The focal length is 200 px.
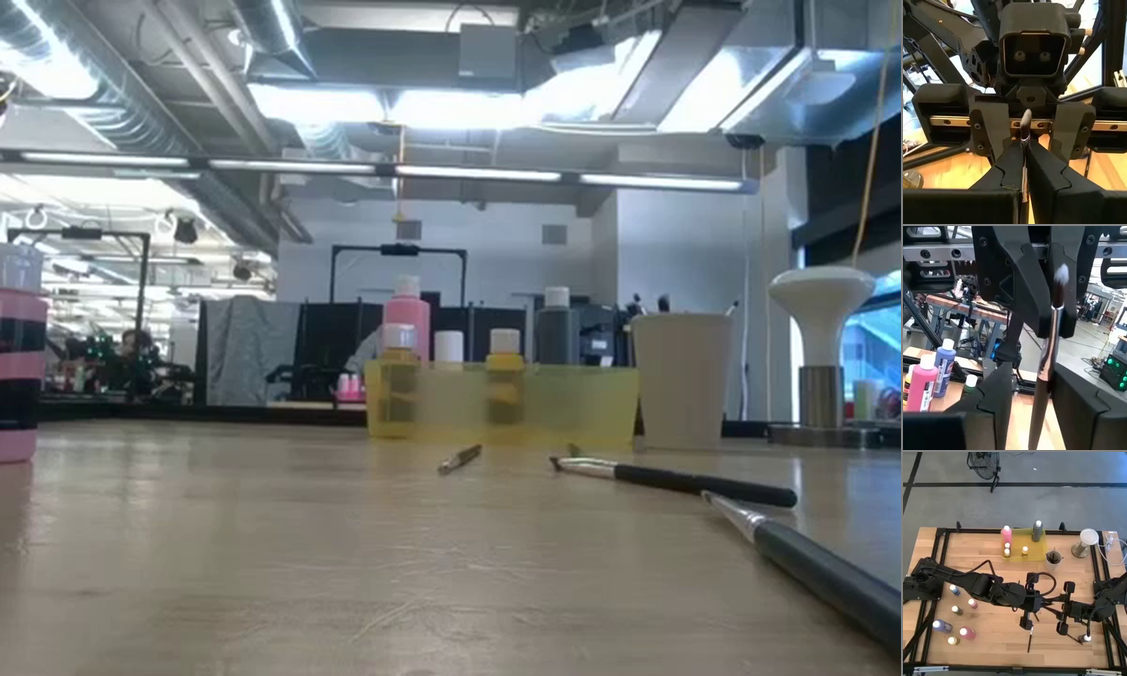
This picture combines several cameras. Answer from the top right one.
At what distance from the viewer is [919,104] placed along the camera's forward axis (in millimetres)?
155

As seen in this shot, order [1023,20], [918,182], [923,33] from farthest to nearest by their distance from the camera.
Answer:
[918,182], [923,33], [1023,20]

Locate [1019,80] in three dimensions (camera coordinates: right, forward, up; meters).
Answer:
(0.004, 0.166, 0.026)

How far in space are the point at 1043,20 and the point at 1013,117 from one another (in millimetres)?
76

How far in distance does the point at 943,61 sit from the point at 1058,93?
341mm

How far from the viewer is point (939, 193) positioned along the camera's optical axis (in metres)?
0.034

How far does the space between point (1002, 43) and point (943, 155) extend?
0.535 metres

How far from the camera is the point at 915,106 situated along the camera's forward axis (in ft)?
0.506

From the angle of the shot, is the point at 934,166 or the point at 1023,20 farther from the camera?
the point at 934,166

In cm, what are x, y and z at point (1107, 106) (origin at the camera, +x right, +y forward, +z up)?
(7.4, 16.6, 0.5)

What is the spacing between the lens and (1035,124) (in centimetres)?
16.8

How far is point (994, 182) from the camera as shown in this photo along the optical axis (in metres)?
0.061

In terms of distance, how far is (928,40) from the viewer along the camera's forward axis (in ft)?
1.330

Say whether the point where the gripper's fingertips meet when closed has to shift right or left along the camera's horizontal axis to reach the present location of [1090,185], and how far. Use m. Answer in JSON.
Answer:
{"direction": "right", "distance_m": 0.019}

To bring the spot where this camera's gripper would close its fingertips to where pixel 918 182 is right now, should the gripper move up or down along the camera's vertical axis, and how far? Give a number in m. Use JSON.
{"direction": "down", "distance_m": 0.178}

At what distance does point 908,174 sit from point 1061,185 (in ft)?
2.046

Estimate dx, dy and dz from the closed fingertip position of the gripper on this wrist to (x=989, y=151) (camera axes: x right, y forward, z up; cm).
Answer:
(-2.5, 5.4, -1.2)

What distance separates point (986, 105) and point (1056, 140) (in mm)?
56

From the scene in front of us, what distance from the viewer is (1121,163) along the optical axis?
445mm

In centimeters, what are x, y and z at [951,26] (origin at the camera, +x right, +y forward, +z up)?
(-9.3, 29.2, 12.5)

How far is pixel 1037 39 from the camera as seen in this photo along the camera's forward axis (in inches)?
5.37

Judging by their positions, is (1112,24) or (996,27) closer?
(996,27)

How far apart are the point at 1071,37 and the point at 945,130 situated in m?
0.135

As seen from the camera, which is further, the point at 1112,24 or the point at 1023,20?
the point at 1112,24

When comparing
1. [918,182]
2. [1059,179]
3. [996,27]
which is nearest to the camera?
[1059,179]

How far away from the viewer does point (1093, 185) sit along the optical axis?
6.2cm

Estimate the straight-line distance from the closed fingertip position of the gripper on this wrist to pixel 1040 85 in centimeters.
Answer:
6.9
